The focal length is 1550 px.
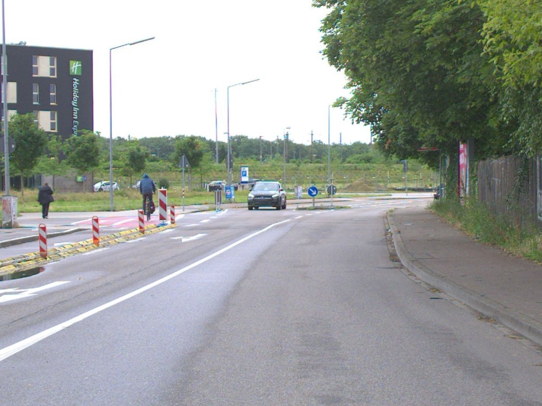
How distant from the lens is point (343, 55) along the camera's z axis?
114 feet

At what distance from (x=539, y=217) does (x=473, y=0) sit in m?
15.9

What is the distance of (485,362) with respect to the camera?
45.3ft

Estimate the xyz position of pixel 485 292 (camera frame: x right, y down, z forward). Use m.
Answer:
(2.83, 1.17, 20.53)

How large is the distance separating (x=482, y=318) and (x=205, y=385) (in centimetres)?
688

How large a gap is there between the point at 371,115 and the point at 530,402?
54.0 m

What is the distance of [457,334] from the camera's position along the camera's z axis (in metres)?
16.3

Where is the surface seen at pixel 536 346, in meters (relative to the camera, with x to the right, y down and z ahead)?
(2.61, 1.40, 15.26)

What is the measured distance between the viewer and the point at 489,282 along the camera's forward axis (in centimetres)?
2236

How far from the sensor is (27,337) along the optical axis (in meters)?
15.9

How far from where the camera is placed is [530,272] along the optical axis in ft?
79.7

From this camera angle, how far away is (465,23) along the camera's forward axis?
19844 millimetres

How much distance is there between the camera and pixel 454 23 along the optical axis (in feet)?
64.6

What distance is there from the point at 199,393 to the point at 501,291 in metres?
9.51

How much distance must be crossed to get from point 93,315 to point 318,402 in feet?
25.1

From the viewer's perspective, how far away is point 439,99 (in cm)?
3063

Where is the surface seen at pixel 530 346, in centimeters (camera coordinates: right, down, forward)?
(255, 140, 1525)

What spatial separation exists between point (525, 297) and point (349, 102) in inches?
1763
